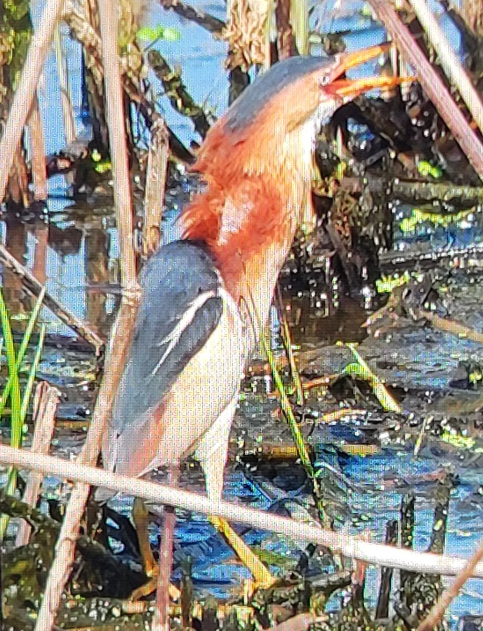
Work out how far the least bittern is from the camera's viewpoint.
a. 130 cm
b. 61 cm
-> b.
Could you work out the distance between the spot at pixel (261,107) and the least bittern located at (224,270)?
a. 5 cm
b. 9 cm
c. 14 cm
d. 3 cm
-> b.
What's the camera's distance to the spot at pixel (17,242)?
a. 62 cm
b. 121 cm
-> a.
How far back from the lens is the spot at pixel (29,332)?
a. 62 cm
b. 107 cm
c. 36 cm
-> a.
